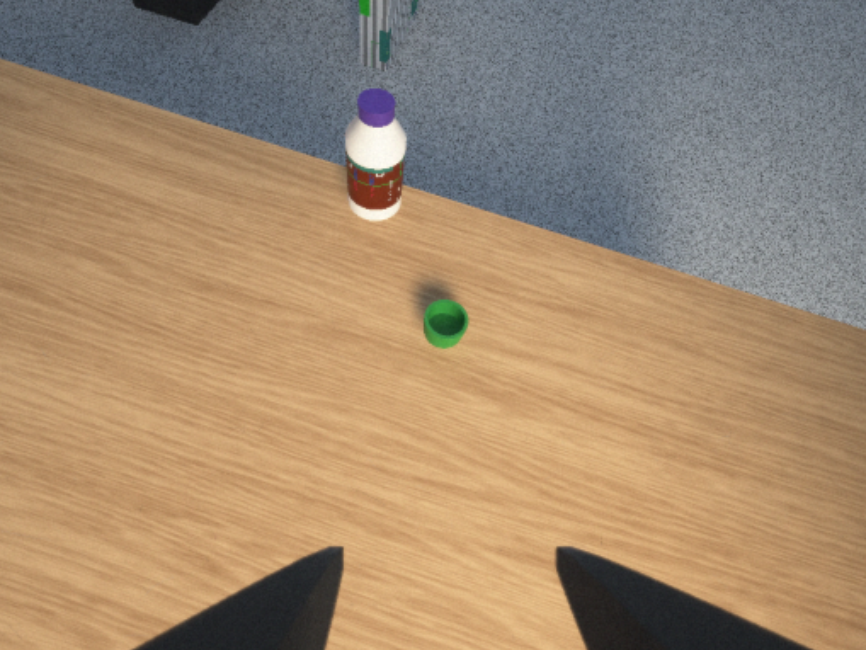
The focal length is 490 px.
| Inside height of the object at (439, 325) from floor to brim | 1.7 centimeters |
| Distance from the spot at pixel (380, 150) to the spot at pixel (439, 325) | 15.6 centimeters |
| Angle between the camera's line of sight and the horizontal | 62 deg |
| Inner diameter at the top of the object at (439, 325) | 3.2 centimeters |
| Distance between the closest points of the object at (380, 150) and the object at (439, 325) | 11.4 centimeters |
